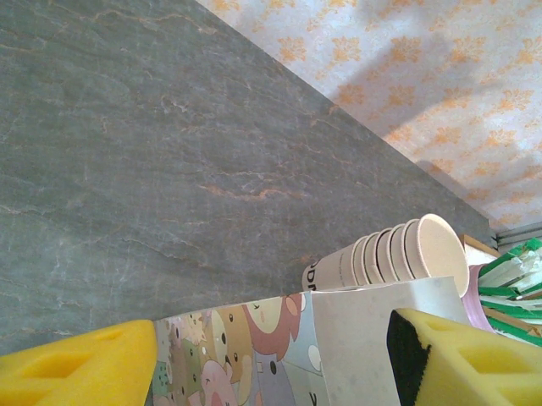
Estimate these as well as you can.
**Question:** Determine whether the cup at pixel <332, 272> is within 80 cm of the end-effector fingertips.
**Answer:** yes

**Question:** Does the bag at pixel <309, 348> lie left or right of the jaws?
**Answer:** right

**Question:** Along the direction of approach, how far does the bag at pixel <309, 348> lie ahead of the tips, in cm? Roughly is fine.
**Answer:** about 3 cm

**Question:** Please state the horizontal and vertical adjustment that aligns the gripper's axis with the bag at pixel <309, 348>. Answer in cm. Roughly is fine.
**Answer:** 2 cm to the right, 4 cm down

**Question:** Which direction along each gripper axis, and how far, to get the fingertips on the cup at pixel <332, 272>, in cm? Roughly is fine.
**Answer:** 8 cm to the right, 19 cm down, 27 cm forward

